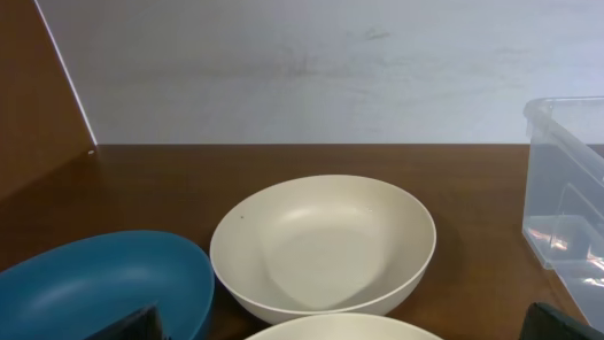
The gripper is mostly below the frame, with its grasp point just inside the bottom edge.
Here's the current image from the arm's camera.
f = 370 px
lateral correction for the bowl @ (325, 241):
left
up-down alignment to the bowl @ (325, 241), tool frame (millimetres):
down 150
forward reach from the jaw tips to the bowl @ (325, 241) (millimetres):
263
